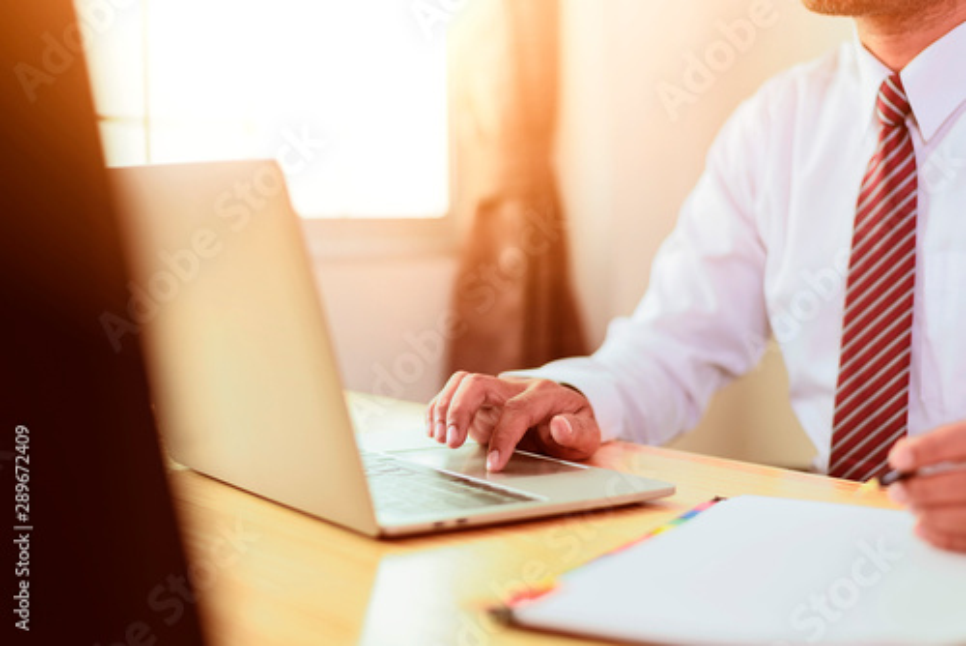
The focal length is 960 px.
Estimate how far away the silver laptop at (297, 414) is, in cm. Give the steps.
Opposite edges: (118, 167), (551, 515)
Real span ≈ 37.6 cm
Apparent span = √((551 − 118)² + (515 − 167)²) = 556 px
Distance from the camera = focal length × real span / apparent span = 960 × 37.6 / 556 = 64.9 cm
